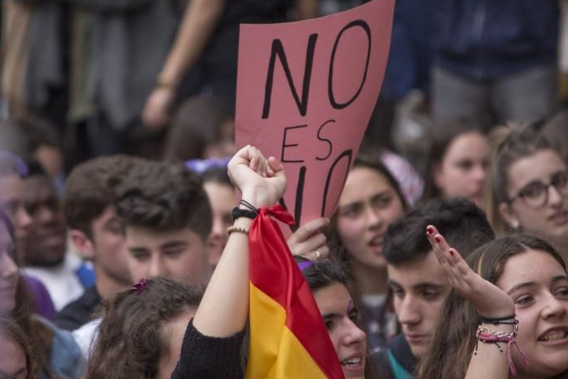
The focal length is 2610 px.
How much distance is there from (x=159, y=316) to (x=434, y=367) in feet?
2.64

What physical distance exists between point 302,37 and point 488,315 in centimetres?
113

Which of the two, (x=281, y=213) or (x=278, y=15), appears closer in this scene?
(x=281, y=213)

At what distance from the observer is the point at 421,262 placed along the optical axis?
28.0ft

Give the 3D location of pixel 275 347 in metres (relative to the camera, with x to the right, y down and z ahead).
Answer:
(-0.02, 0.34, 5.69)

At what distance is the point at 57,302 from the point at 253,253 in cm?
605

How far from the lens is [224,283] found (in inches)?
214

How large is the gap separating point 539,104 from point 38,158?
258cm

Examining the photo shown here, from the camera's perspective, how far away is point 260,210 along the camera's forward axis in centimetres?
574

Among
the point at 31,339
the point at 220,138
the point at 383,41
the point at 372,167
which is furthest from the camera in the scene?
the point at 220,138

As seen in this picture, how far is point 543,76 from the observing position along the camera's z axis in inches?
530

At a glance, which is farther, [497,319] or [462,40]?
[462,40]

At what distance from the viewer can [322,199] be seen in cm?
707

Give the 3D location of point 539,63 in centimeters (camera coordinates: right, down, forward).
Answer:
(132, -65, 1346)

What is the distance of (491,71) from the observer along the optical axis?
13.4 metres

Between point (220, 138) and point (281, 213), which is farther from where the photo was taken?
point (220, 138)

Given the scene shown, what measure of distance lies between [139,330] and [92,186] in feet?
14.2

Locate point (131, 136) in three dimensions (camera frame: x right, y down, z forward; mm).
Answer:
(-878, -307, 15013)

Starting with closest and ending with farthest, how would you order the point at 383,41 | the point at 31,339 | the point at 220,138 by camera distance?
the point at 383,41 < the point at 31,339 < the point at 220,138

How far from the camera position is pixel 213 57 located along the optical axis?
46.1 ft

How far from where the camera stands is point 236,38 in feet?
45.3

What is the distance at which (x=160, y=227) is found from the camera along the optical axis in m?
9.77

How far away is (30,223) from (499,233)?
2623 mm
